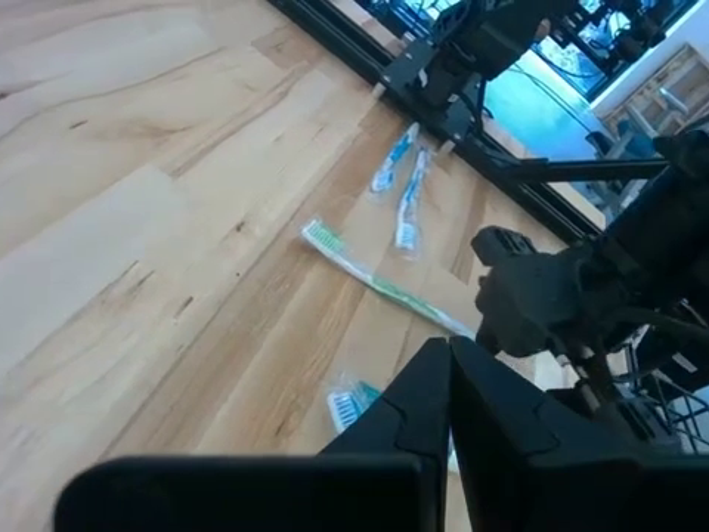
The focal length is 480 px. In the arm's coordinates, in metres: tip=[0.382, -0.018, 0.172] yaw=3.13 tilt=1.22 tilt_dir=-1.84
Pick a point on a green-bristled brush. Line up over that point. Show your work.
Green-bristled brush: pixel (383, 285)
Spot straight below the gripper: below the image
Gap right in the image ~ 0.082 m
Gap up in the image ~ 0.200 m
Image right, in the arm's axes = (cos(yaw), sin(yaw)) = (cos(3.13), sin(3.13)) = (-1.000, 0.012)
Image up, in the arm's axes = (-sin(yaw), cos(yaw)) = (-0.012, -1.000)
Move = gap right * image right + gap up * image up = 0.082 * (-1.000, 0.012) + 0.200 * (-0.012, -1.000) = (-0.084, -0.199) m
Goal = tip + move = (0.382, -0.018) + (-0.084, -0.199) = (0.298, -0.217) m
Length of the move = sqrt((-0.084)**2 + (-0.199)**2) = 0.216 m
Already lined up (within 0.02 m)? 0.216 >= 0.02, so no
